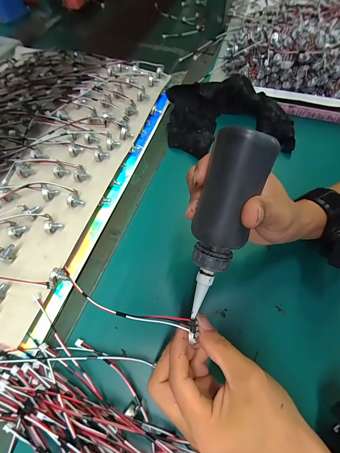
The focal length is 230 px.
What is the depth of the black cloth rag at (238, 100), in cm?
39.4
